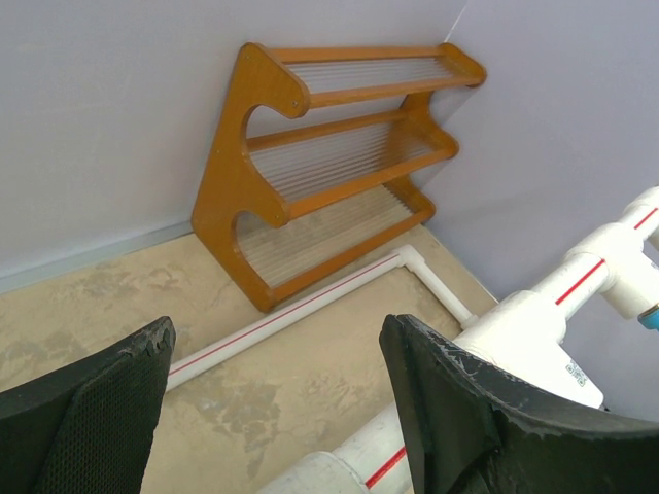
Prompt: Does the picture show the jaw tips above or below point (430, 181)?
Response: below

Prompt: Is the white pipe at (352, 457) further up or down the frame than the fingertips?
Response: down

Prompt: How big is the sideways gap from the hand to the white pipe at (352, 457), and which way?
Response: 2.2 cm to the right

